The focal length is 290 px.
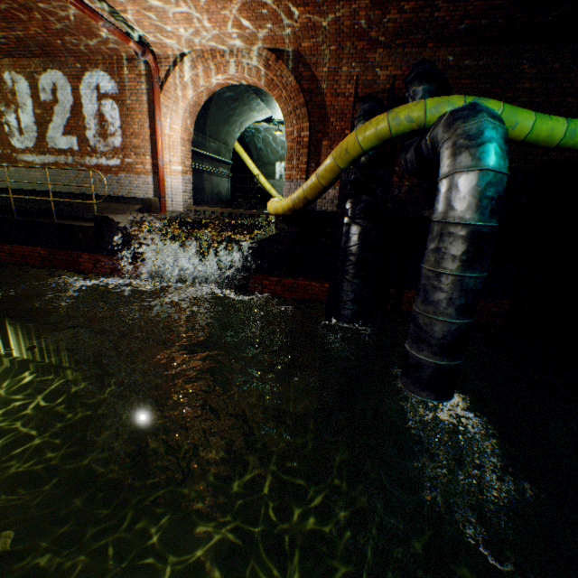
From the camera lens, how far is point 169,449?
687 centimetres

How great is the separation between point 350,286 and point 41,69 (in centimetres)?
1124

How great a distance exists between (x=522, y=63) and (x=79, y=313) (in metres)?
12.5

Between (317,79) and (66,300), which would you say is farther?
(66,300)

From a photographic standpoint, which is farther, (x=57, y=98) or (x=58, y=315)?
(x=57, y=98)

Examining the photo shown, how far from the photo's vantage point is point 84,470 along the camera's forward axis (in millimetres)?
6371

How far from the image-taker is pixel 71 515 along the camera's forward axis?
545 cm

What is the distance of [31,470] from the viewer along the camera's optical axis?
630 cm

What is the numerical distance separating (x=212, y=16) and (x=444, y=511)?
38.1 feet

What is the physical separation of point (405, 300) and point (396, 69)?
5.52 meters

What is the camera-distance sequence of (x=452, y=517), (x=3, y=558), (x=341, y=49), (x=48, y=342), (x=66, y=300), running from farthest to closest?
(x=48, y=342) > (x=66, y=300) > (x=341, y=49) > (x=452, y=517) > (x=3, y=558)

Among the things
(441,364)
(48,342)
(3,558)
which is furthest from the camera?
(48,342)

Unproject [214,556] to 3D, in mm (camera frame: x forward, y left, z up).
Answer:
(4980, 1284, -4615)

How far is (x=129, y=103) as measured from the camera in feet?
27.5

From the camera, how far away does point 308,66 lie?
722 cm

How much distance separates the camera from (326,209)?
806 cm

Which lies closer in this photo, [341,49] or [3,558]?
[3,558]

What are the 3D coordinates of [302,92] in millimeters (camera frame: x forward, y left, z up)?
(7402, -359, 5031)

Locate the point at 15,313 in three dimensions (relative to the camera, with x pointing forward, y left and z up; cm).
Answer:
(848, 802, -73)

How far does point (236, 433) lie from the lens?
7164mm

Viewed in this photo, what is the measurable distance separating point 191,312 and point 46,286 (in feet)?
13.9

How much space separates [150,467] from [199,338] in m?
3.04

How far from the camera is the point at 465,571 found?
5043mm
